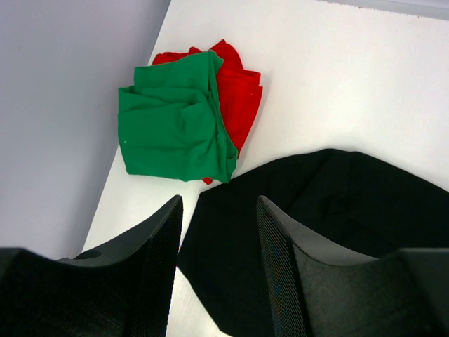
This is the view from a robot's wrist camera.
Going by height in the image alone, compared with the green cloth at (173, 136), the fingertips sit lower.
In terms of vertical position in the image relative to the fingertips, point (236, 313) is further down.
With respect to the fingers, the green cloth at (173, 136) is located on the left.
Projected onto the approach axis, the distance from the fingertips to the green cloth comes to 28 centimetres.
